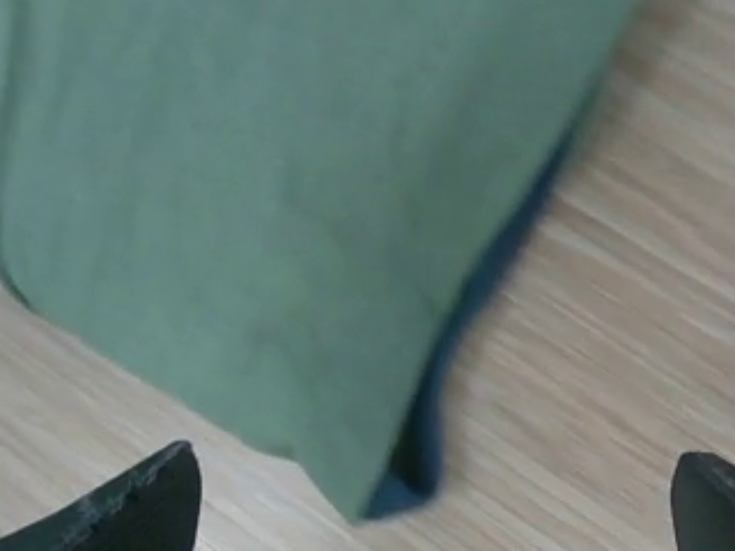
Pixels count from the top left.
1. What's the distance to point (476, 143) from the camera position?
Estimated at 25.0 cm.
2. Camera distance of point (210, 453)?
Estimated at 29.8 cm.
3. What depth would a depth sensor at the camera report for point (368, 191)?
25.7 cm from the camera.
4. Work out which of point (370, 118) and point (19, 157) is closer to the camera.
Point (370, 118) is nearer.
